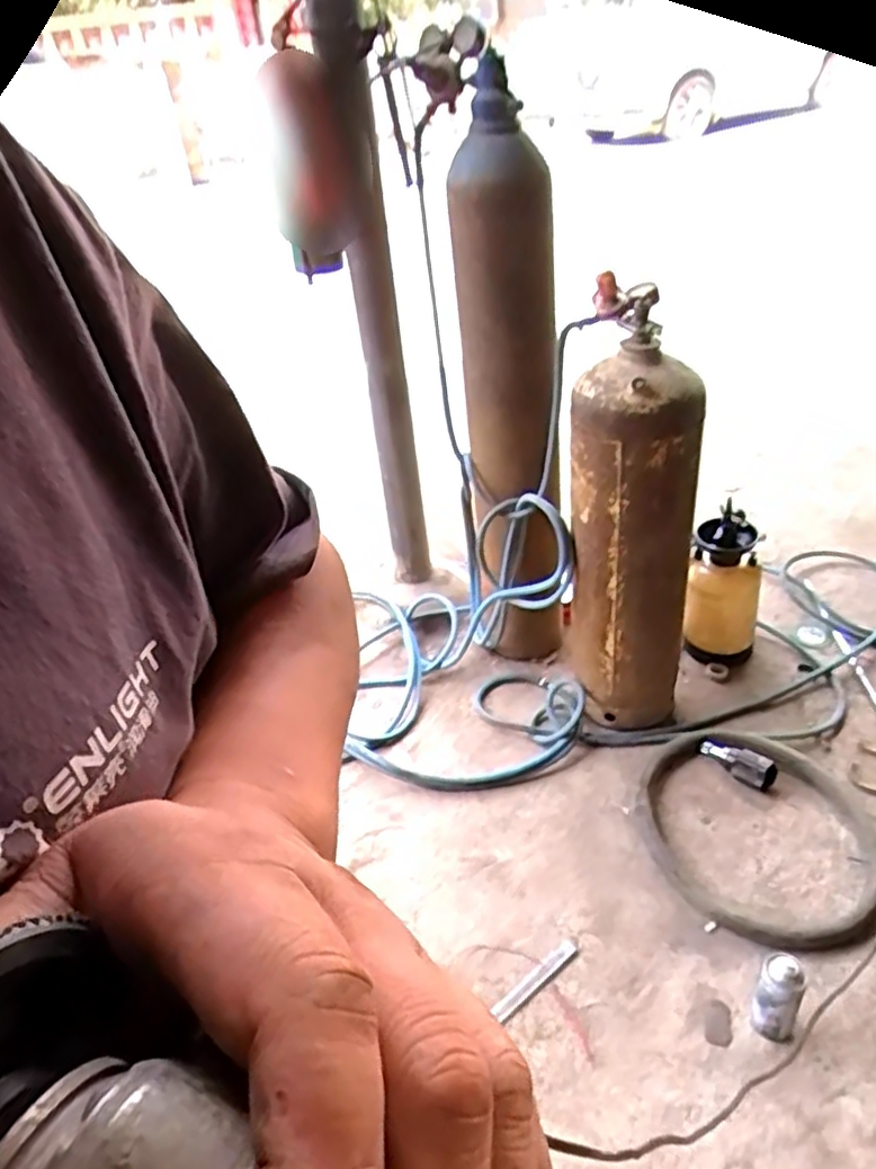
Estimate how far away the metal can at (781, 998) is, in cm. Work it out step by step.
Endpoints: (790, 954), (765, 1039)
Real span ~ 14.9 cm
Apparent span = sqrt((790 - 765)**2 + (1039 - 954)**2) = 89 px
Focal length ~ 750 px
Depth = focal length * real span / apparent span = 750 * 14.9 / 89 = 125.6 cm
